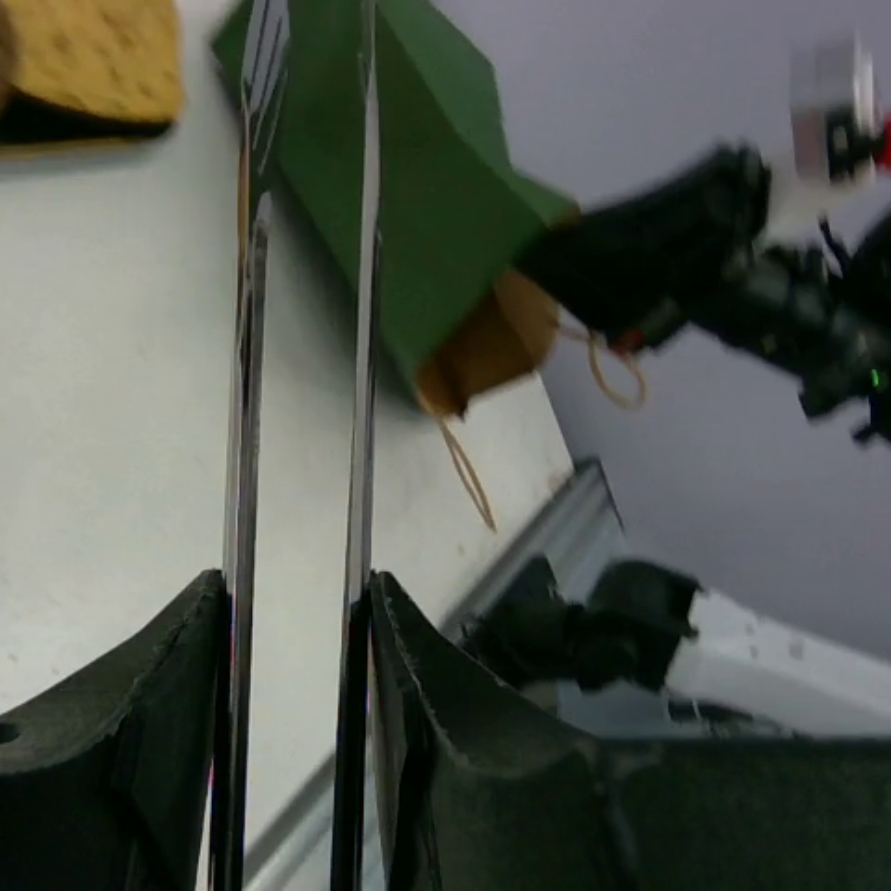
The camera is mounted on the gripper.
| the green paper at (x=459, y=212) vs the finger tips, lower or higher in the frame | higher |
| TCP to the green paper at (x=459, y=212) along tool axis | 27.7 centimetres |
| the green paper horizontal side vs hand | right |
